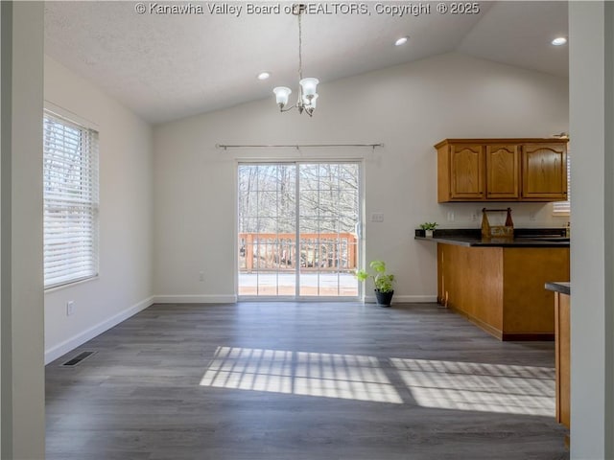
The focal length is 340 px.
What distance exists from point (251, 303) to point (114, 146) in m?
2.61

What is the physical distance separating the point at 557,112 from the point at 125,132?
19.1ft

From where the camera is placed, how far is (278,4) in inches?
114

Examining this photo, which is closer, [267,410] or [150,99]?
[267,410]

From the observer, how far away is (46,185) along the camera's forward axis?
279 cm

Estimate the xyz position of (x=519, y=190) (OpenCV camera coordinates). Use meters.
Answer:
(2.81, -0.53, 4.50)

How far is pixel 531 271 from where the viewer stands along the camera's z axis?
323 centimetres

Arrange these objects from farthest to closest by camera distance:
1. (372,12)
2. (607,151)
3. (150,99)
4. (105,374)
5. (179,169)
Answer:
(179,169) → (150,99) → (372,12) → (105,374) → (607,151)

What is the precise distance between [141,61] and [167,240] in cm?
245

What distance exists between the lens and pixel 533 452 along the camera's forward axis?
163cm

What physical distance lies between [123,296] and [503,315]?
4107 mm

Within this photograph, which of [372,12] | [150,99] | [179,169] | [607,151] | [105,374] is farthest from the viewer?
[179,169]

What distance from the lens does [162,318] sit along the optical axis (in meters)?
4.02

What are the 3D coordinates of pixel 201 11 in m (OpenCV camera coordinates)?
(-0.84, -1.74, 2.71)

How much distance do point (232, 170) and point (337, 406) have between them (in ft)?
11.9

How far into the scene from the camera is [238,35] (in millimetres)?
3148

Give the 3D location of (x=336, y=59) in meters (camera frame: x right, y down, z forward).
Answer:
(0.36, -2.10, 4.20)

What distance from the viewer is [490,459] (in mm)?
1583

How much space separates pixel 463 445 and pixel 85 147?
3.90m

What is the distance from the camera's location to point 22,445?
3.20 ft

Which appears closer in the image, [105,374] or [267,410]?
[267,410]

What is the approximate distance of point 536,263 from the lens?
3227mm

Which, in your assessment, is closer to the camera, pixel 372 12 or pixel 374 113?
pixel 372 12
